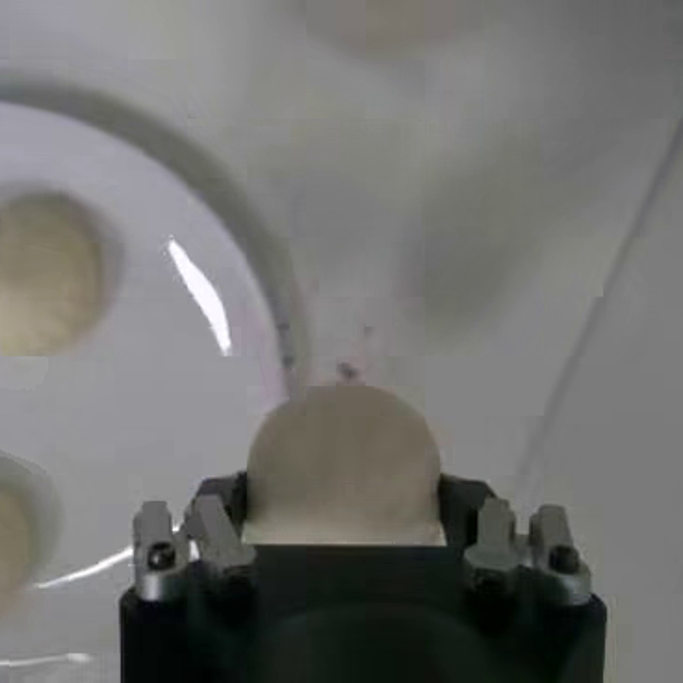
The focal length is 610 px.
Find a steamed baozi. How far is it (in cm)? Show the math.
Pixel: (19, 270)
Edge pixels: (11, 199), (33, 355)
Span in the image = sqrt((33 - 11)^2 + (355 - 199)^2) = 158 px
True span ≈ 8.4 cm
Distance = focal length * true span / span in the image = 610 * 8.4 / 158 = 32.4 cm
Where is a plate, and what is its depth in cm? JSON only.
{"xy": [216, 299], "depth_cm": 35.8}
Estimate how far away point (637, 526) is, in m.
0.47
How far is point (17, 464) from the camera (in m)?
0.35
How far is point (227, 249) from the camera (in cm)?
34.5
